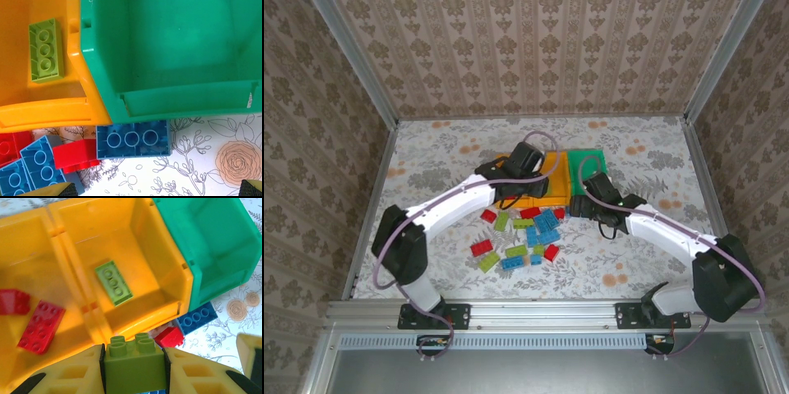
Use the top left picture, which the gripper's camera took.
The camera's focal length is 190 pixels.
If the gripper moves 3.8 cm in the direction it points, is it still short of the blue brick seen at 132,140, or not?
yes
If the gripper moves 3 cm in the direction it points, is it still short of the green bin seen at 194,104, or not?
yes
If the gripper moves 3 cm in the direction it points, is it still short of the red brick seen at 76,155, or not?
yes
hand lined up w/ the blue brick seen at 132,140 to within 1.6 cm?
no
How far laterally do the gripper fingers have to travel to be aligned with the green bin seen at 194,104?
2.7 cm to the right
Estimate the left/right move needed to align the gripper with the red brick seen at 76,155.
6.8 cm to the left
